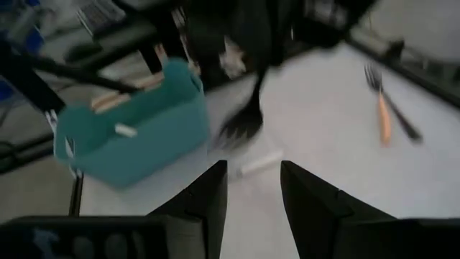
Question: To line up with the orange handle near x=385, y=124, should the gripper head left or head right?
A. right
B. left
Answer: A

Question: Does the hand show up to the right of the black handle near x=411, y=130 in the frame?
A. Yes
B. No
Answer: B

